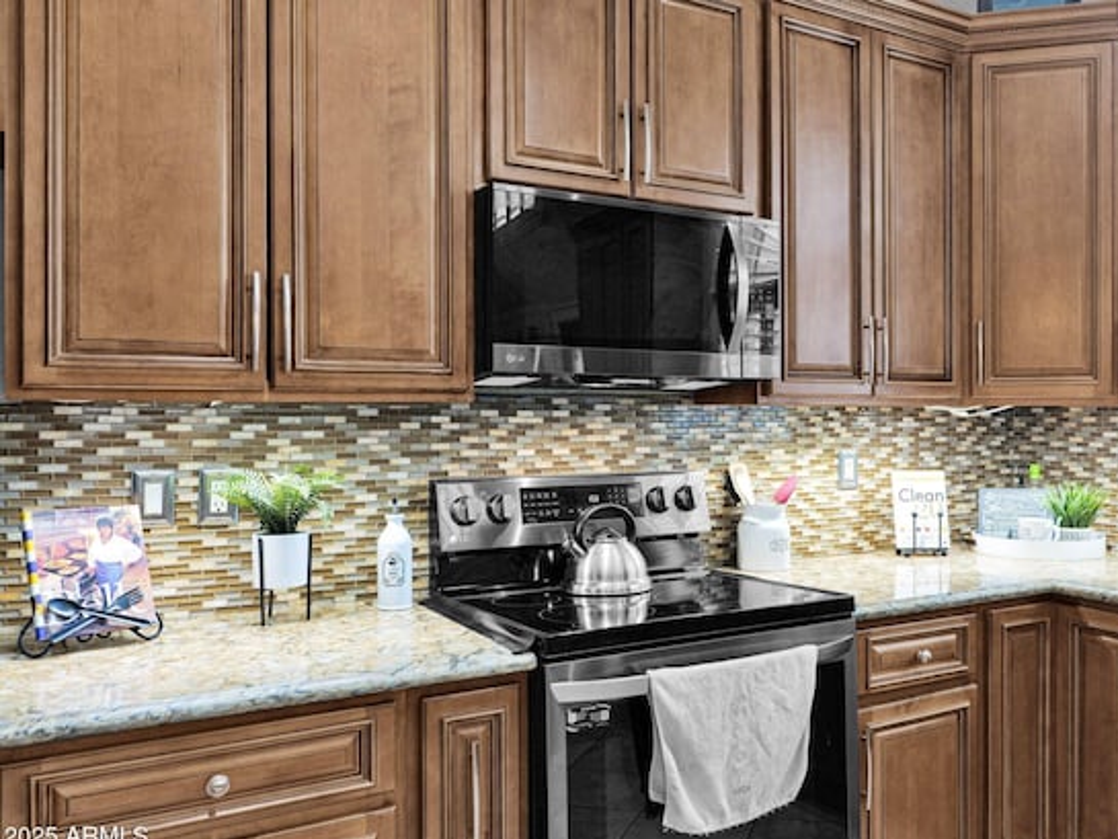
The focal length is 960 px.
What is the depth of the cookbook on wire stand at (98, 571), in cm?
178.6
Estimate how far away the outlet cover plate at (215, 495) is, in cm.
204.5
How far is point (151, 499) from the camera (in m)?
1.985
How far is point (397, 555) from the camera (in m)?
2.102
